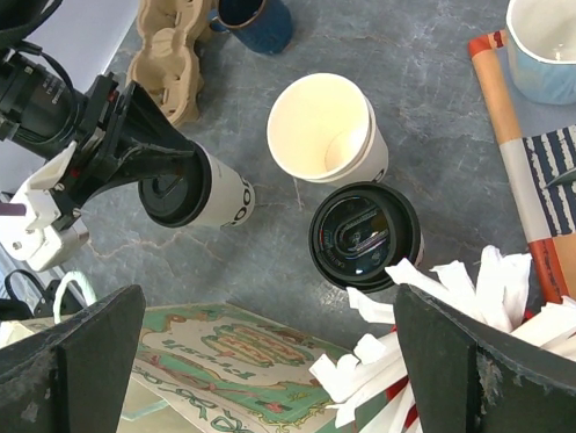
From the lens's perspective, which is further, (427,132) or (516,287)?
(427,132)

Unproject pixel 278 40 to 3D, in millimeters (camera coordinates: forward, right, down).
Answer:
(527, -11, -203)

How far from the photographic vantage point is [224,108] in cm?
57.6

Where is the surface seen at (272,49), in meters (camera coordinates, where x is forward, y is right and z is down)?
(0.539, -0.018, -0.196)

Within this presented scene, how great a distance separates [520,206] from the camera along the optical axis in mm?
405

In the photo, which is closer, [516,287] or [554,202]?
[516,287]

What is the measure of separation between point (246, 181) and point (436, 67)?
0.773 ft

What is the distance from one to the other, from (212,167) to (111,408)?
0.34 m

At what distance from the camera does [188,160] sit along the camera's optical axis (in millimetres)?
424

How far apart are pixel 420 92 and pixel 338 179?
0.16m

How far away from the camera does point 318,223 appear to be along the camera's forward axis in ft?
1.20

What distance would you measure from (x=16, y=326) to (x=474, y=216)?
39.2cm

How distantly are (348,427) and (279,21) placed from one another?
417mm

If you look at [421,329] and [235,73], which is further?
[235,73]

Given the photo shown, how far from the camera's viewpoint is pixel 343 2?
20.65 inches

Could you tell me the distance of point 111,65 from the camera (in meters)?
0.69

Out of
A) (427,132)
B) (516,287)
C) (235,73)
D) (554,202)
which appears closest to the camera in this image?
(516,287)

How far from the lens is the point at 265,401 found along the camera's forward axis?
0.28 metres

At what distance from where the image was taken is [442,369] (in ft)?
0.36

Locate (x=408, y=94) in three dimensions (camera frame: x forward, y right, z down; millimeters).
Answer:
(476, 125, -126)

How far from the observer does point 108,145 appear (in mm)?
305

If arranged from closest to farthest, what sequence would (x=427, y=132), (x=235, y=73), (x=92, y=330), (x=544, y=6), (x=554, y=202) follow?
(x=92, y=330) < (x=544, y=6) < (x=554, y=202) < (x=427, y=132) < (x=235, y=73)

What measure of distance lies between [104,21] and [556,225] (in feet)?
2.27
